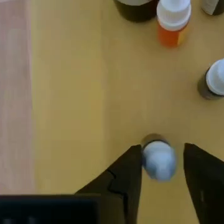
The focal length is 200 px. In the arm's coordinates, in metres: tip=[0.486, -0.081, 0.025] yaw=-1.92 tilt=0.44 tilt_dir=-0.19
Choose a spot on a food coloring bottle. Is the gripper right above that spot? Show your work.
Food coloring bottle: pixel (158, 159)
Going straight down, the gripper lands at: (160, 149)
Gap right in the picture: about -0.001 m
Gap up in the picture: about -0.004 m
Picture right, in the arm's axes = (cos(yaw), sin(yaw)) = (cos(-1.92), sin(-1.92)) = (-0.342, -0.940)
Picture up, in the arm's axes = (-sin(yaw), cos(yaw)) = (0.940, -0.342)
Move = gap right * picture right + gap up * picture up = -0.001 * (-0.342, -0.940) + (-0.004) * (0.940, -0.342) = (-0.003, 0.002) m
New position = tip + move = (0.486, -0.081) + (-0.003, 0.002) = (0.483, -0.079) m
Distance to move = sqrt((-0.003)^2 + 0.002^2) = 0.004 m
Lined up (within 0.02 m)? 0.004 < 0.02, so yes
